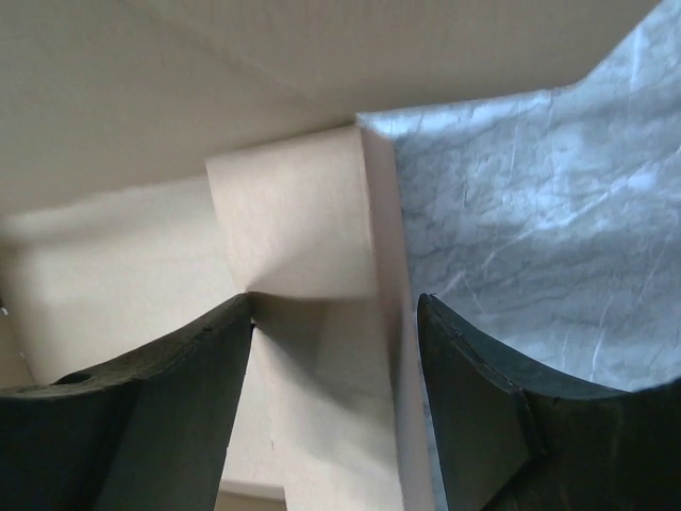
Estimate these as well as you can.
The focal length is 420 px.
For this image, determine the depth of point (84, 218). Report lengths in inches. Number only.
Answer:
9.2
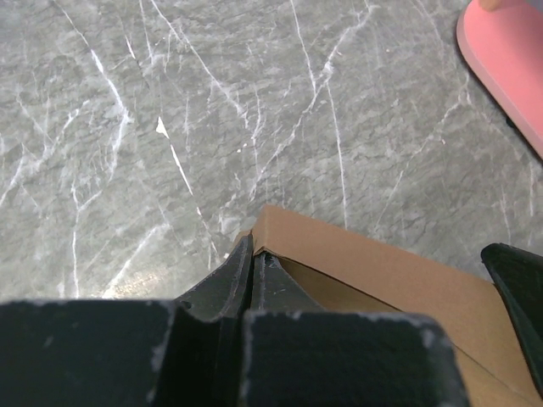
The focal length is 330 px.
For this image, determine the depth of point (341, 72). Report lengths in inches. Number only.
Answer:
17.5
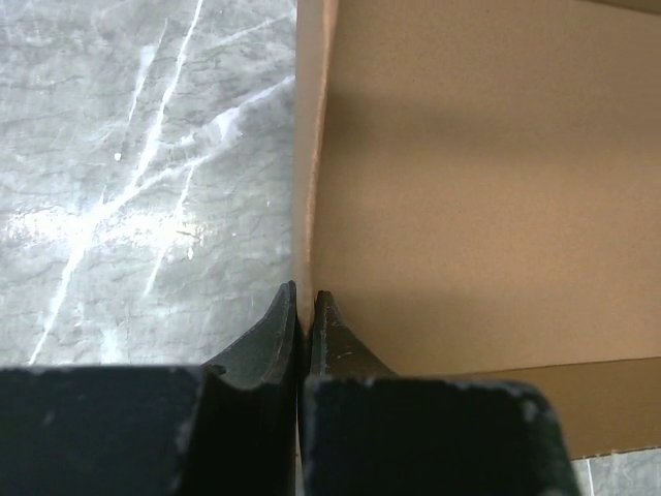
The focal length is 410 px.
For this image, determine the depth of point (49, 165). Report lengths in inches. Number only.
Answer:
6.3
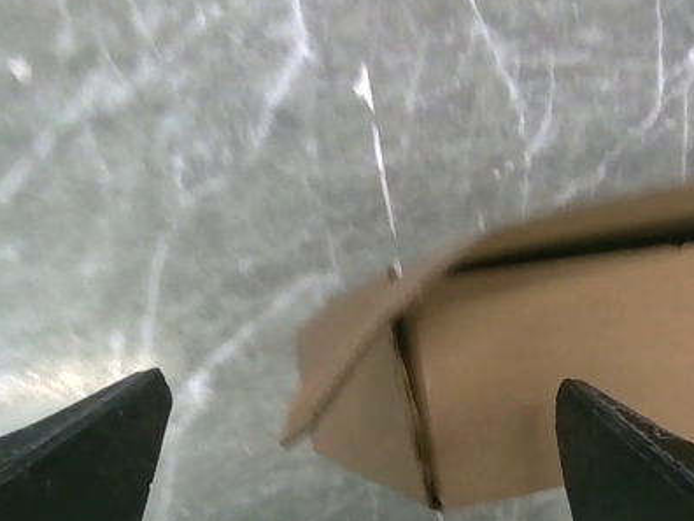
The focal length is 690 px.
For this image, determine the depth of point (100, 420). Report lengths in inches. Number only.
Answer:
4.5
